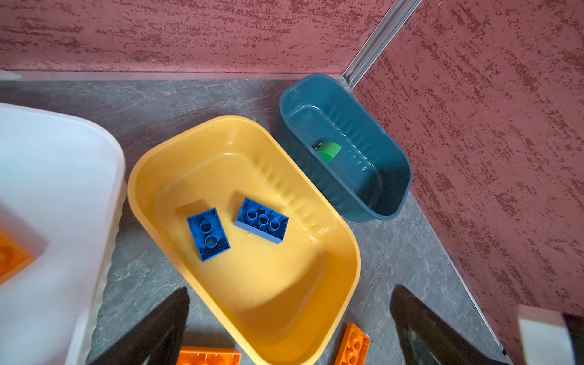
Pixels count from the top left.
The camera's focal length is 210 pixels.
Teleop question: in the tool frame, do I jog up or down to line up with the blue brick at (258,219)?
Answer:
You'd move down.
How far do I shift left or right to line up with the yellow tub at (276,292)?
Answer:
From here, 14 millimetres left.
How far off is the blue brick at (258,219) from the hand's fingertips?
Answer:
roughly 168 millimetres
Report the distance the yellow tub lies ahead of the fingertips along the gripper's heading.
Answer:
109 millimetres or so.
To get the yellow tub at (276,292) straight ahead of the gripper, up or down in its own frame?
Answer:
It's down.
